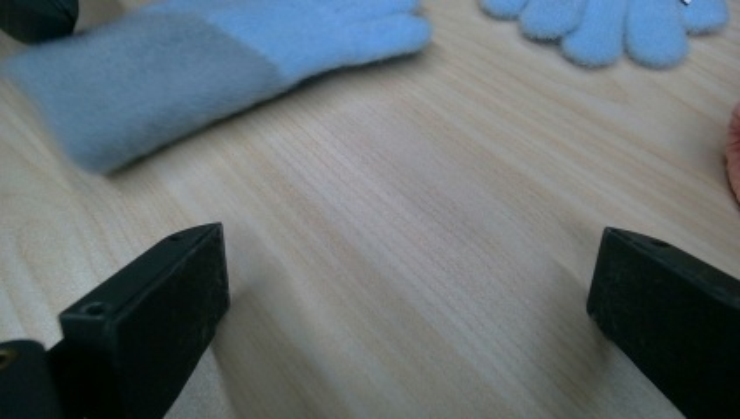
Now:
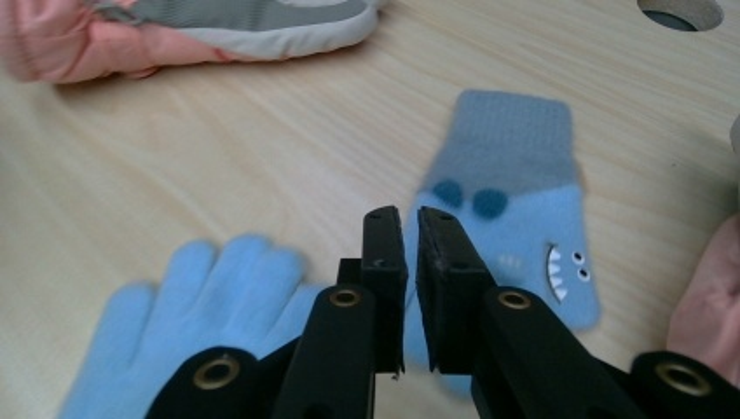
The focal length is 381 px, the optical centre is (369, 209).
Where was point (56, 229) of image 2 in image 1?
out of view
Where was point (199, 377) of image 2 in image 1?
on the gripper
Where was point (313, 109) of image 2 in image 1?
out of view
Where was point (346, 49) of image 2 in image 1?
out of view
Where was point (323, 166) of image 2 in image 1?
out of view
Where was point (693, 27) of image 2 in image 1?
out of view
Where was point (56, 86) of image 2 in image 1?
out of view
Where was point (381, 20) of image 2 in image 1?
out of view
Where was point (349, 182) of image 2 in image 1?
out of view
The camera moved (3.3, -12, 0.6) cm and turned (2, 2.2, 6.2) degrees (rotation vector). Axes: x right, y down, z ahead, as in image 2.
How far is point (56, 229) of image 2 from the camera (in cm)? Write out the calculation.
In image 1: out of view, so can't triangulate
Depth ≈ 17.1 cm
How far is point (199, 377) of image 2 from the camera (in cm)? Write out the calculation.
In image 1: it moves with the camera, so can't triangulate
Depth ≈ 5.5 cm
